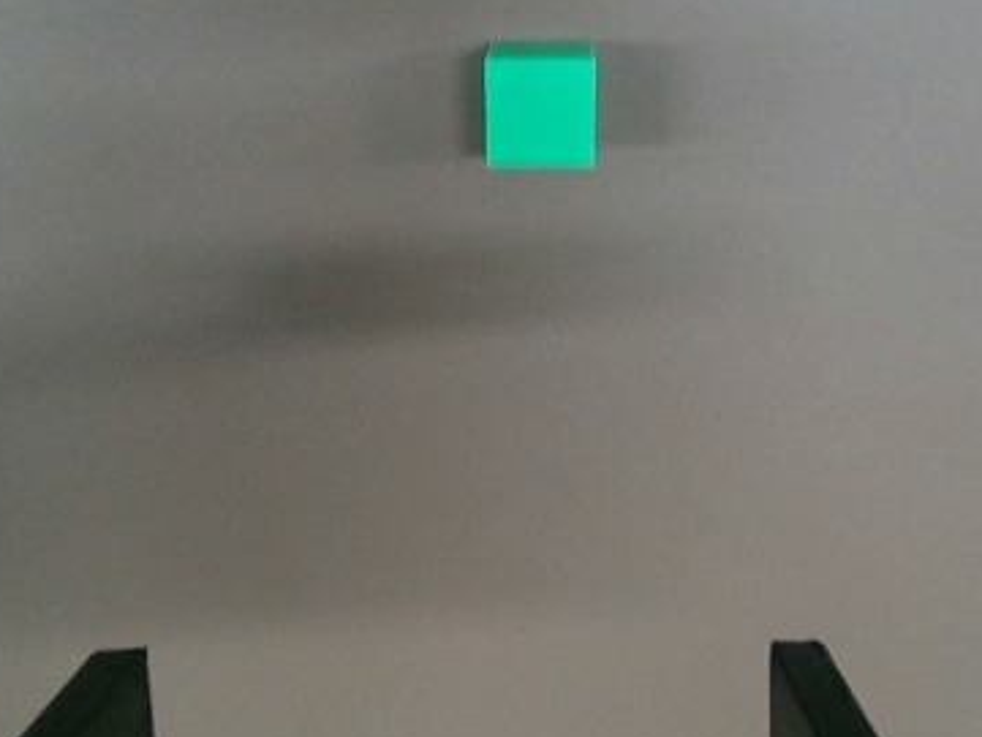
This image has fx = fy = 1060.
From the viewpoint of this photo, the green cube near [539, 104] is 33.7 centimeters away.
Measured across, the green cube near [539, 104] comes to 3.7 centimeters.
